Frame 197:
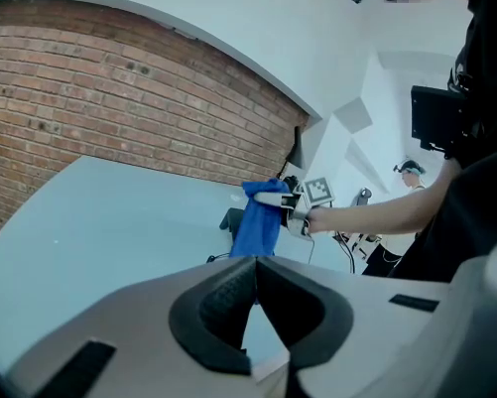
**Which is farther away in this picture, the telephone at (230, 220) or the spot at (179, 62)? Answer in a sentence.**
Between the telephone at (230, 220) and the spot at (179, 62), the one lying at greater depth is the spot at (179, 62).

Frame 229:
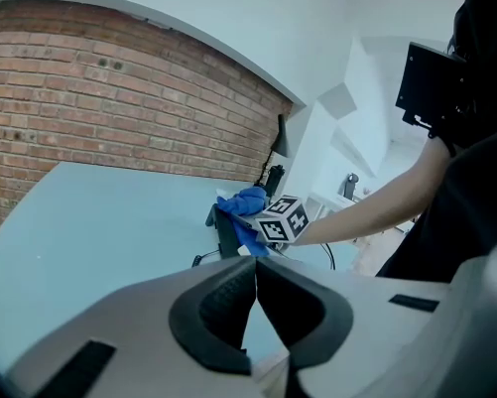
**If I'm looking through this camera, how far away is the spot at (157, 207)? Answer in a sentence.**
Along the camera's viewing axis, the spot at (157, 207) is 47.1 cm out.

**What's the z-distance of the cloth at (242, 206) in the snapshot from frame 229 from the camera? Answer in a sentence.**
From the lens, the cloth at (242, 206) in the snapshot from frame 229 is about 35.1 cm away.

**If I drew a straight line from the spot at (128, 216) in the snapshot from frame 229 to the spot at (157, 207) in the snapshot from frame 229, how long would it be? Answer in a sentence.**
The 3D distance between the spot at (128, 216) in the snapshot from frame 229 and the spot at (157, 207) in the snapshot from frame 229 comes to 10.6 cm.

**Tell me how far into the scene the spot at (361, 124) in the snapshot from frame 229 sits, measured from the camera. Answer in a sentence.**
The spot at (361, 124) in the snapshot from frame 229 sits 157.5 cm from the camera.

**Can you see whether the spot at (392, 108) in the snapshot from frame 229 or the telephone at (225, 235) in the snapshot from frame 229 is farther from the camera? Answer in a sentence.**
Comparing how far the spot at (392, 108) in the snapshot from frame 229 and the telephone at (225, 235) in the snapshot from frame 229 are from the camera, the farther is the spot at (392, 108) in the snapshot from frame 229.

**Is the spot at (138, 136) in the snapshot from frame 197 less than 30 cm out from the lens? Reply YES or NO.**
NO

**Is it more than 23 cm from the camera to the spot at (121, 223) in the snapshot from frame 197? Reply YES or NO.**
YES

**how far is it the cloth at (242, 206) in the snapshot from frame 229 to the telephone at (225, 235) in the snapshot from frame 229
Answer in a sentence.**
The distance from the cloth at (242, 206) in the snapshot from frame 229 to the telephone at (225, 235) in the snapshot from frame 229 is 9.3 cm.

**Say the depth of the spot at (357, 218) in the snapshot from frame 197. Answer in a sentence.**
Seen from the camera, the spot at (357, 218) in the snapshot from frame 197 lies at a depth of 32.9 cm.

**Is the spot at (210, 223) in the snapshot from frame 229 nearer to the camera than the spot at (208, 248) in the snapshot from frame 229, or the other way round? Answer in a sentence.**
For the spot at (208, 248) in the snapshot from frame 229 versus the spot at (210, 223) in the snapshot from frame 229, closer to the camera is the spot at (208, 248) in the snapshot from frame 229.

